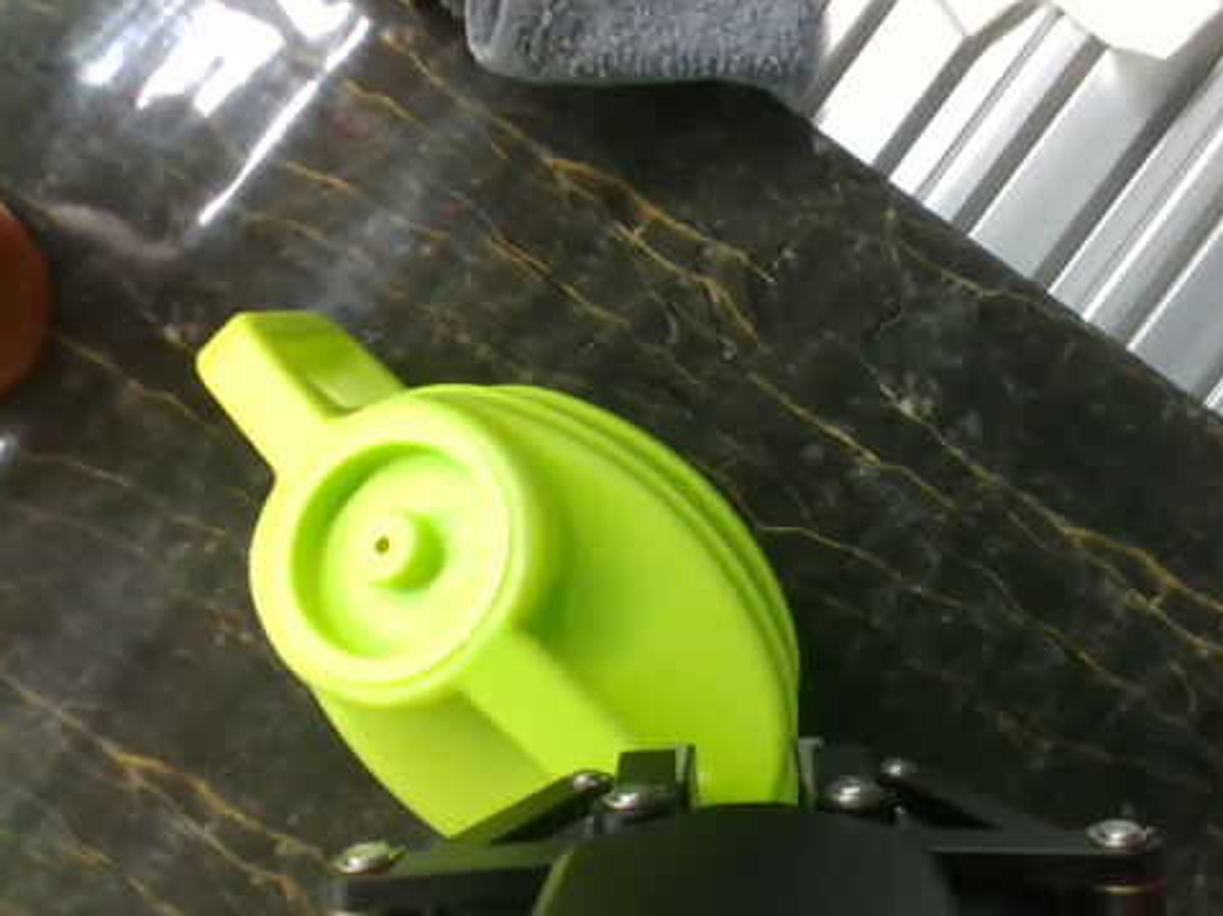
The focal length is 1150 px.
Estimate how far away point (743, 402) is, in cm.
46.8
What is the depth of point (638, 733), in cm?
32.2
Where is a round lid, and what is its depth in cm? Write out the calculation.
Pixel: (402, 541)
Endpoints: (287, 660), (499, 442)
Size in the image = √((499 − 287)² + (660 − 442)²) = 304 px
Physical size ≈ 7.9 cm
Distance = focal length × physical size ÷ size in the image = 1150 × 7.9 ÷ 304 = 29.9 cm
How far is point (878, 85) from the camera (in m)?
0.471
